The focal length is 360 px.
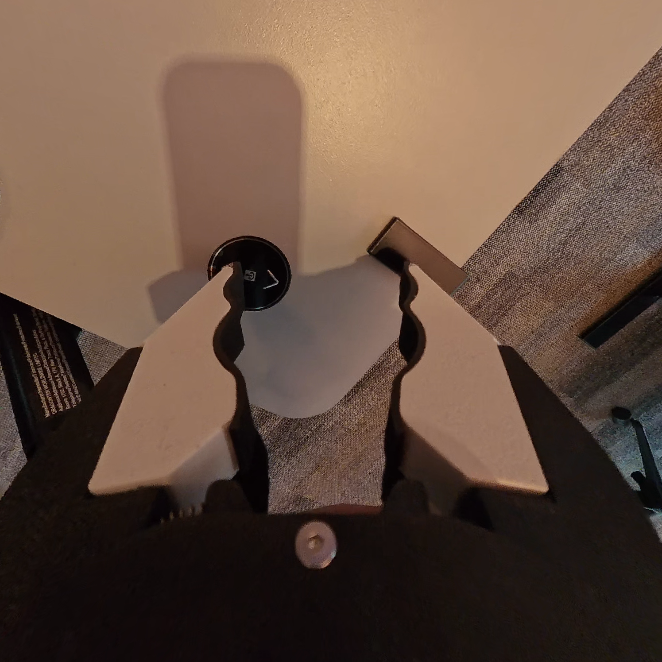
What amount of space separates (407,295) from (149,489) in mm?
94

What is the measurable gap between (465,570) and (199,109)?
14.0 cm

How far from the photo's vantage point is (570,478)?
66 millimetres

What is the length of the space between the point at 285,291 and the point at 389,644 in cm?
12.8

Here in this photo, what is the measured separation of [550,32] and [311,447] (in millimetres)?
1419

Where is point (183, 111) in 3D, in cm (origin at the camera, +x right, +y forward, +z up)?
(-5.1, 11.4, 7.6)

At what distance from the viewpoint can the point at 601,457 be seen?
0.070 meters

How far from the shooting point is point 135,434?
69mm

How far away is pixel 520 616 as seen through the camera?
48 millimetres

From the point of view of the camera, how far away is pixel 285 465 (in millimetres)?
1460

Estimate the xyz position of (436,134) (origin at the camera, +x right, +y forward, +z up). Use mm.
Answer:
(39, 129, 75)

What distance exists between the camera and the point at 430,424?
0.074 meters

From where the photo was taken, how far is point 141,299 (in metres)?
0.151

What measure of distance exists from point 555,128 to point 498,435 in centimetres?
12.8

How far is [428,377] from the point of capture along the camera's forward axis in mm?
84

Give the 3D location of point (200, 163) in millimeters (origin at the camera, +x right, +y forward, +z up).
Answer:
(-48, 124, 62)

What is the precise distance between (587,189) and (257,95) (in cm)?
117.5

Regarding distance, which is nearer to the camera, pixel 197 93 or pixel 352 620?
pixel 352 620

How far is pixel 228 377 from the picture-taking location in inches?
3.20
